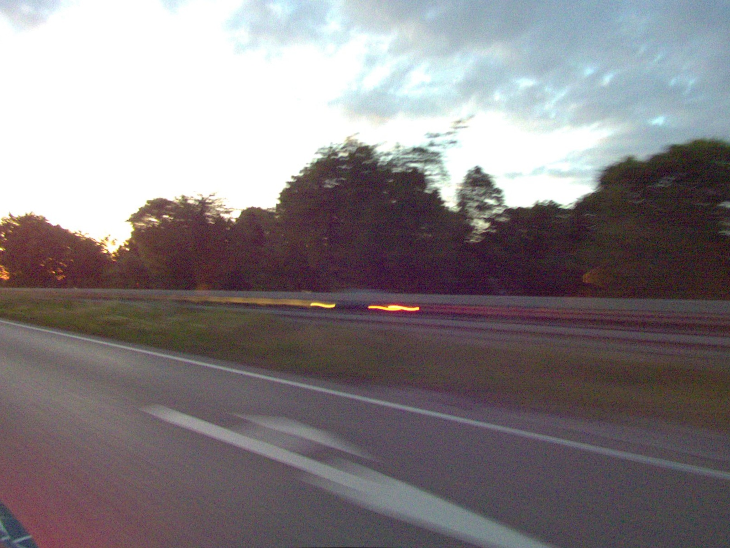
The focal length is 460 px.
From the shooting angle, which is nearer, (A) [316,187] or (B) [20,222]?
(A) [316,187]

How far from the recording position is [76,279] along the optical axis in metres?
54.1

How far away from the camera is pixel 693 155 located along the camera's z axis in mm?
30311

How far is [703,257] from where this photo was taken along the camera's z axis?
1755 centimetres

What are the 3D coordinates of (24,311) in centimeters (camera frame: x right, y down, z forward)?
(-1453, 154, 1887)

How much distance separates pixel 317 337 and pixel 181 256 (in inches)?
1485

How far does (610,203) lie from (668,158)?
7458mm

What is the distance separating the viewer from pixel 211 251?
35053 mm

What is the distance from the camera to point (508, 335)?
8.31 m

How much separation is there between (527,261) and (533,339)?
26367 millimetres

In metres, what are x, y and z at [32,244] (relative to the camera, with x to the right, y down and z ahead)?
(-43.45, -3.79, 57.74)

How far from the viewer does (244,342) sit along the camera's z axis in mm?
10271

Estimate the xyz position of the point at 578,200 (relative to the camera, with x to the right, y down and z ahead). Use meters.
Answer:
(15.34, -5.14, 33.35)

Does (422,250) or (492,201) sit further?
(492,201)

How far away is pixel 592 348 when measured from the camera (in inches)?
291

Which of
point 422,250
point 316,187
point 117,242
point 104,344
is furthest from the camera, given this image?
point 117,242

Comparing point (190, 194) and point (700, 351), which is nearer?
point (700, 351)

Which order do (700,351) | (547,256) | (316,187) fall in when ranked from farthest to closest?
(547,256)
(316,187)
(700,351)

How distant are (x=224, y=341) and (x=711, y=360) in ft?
28.9

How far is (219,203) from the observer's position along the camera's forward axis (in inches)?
1400

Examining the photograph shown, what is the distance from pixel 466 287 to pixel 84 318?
953 inches

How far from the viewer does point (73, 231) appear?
58.7 meters

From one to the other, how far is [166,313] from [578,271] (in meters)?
25.0
